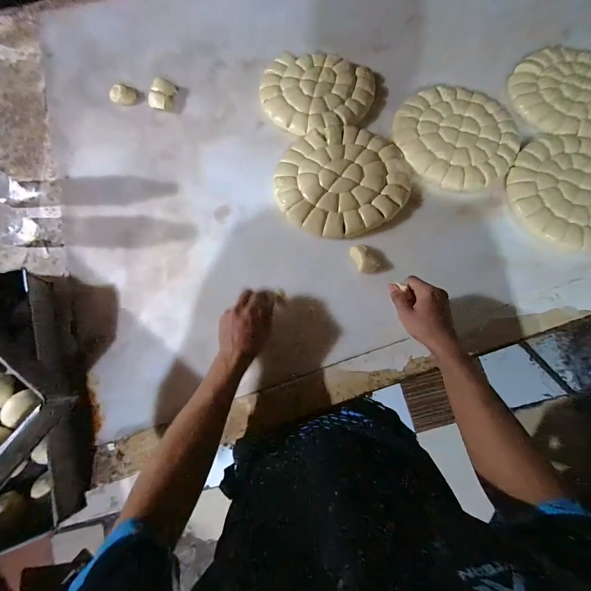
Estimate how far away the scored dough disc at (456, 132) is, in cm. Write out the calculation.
Endpoints: (392, 139), (520, 139)
Actual span ≈ 27.4 cm
Apparent span = 520 − 392 = 128 px
Focal length ≈ 300 px
Depth = focal length × actual span ÷ apparent span = 300 × 27.4 ÷ 128 = 64.2 cm
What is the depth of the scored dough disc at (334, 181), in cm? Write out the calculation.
Endpoints: (273, 182), (412, 182)
Actual span ≈ 28.8 cm
Apparent span = 412 − 273 = 139 px
Depth = focal length × actual span ÷ apparent span = 300 × 28.8 ÷ 139 = 62.2 cm
